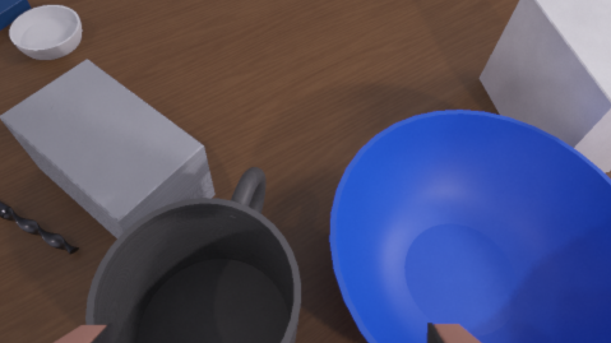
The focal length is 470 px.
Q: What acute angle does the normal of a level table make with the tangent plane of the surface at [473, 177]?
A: 44°
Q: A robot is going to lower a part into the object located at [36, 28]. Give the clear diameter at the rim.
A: 4.9cm
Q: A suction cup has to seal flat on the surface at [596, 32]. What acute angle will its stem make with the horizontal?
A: 90°
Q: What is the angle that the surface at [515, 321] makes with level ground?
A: 11°
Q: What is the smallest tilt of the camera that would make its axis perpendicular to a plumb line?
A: 59°
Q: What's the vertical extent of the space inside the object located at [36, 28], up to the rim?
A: 1.1cm
